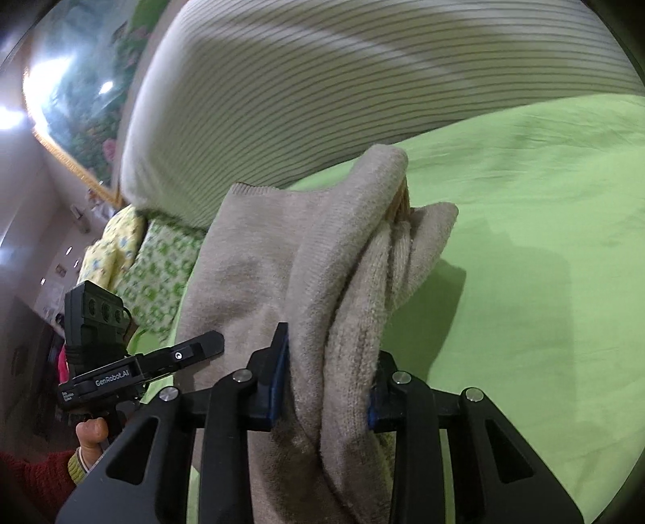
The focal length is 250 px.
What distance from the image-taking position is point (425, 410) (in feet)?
0.197

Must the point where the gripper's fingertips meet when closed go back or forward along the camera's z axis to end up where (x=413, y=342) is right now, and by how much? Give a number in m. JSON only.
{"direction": "forward", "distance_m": 0.073}

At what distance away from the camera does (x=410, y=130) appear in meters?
0.247

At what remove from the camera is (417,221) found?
0.436 feet

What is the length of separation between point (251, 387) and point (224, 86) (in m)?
0.323

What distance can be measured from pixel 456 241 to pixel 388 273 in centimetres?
14.5

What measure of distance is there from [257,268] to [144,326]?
65.0 cm

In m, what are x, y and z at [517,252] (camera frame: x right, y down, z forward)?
(0.168, -0.013, 0.165)

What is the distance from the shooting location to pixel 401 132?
0.253 m

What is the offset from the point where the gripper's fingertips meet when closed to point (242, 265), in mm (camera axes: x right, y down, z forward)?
(-54, -38, 29)

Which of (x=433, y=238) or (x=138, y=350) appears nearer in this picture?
(x=433, y=238)

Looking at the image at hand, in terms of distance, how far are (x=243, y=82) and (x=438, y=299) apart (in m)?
0.319

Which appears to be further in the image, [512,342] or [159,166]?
[159,166]

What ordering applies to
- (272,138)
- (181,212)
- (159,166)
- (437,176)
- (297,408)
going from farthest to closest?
(181,212) → (159,166) → (272,138) → (437,176) → (297,408)

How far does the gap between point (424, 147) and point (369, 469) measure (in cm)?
29.1

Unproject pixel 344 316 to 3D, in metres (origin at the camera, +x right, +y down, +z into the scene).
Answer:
(0.009, 0.019, 0.093)

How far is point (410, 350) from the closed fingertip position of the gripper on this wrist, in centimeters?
11.0

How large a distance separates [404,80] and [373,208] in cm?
20.1

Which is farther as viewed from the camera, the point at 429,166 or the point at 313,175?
the point at 313,175

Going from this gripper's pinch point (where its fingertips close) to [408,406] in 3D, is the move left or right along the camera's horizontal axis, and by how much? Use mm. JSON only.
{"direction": "right", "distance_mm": 25}

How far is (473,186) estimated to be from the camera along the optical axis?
21.5 centimetres

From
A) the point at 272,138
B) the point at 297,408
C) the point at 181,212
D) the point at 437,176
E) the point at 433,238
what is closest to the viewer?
the point at 297,408

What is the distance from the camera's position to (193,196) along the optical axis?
0.460 metres

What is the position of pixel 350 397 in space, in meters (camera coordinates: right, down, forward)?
(0.010, 0.047, 0.080)

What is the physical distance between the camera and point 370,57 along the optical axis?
7.03 inches

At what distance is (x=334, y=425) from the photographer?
81mm

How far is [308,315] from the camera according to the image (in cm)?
9.4
